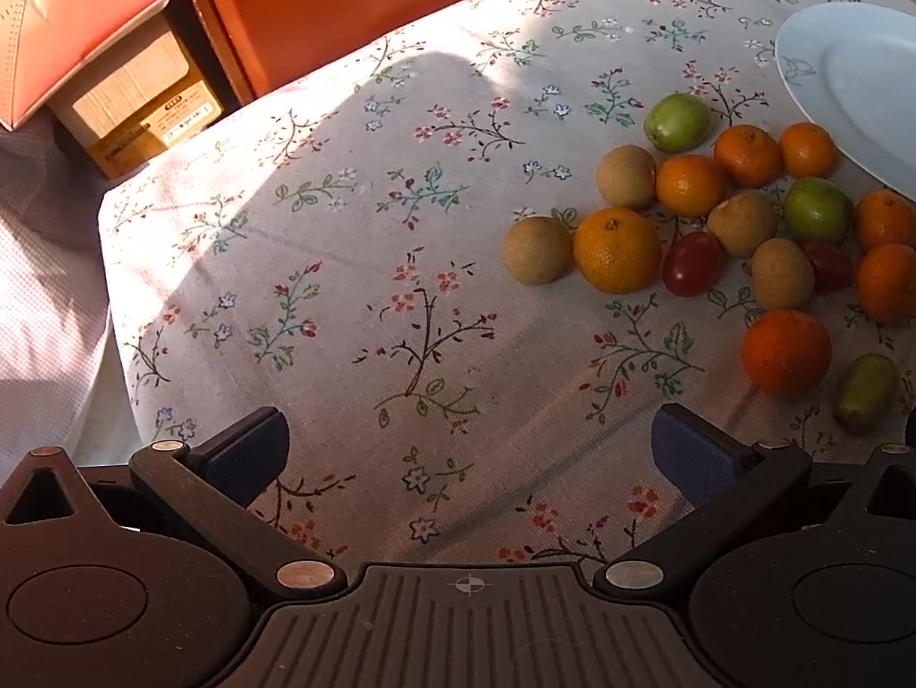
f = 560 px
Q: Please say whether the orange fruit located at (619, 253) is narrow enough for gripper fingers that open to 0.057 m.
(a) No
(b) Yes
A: (b) Yes
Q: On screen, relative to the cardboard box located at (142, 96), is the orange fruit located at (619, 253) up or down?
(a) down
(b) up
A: (a) down
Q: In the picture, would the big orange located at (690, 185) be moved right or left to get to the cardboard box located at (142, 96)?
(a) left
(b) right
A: (a) left
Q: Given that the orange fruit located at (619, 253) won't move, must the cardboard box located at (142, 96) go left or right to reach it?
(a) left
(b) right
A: (b) right
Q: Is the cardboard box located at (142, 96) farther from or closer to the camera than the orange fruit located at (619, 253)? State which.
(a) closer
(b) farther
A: (b) farther
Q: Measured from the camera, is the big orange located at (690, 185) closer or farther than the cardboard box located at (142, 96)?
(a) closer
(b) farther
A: (a) closer
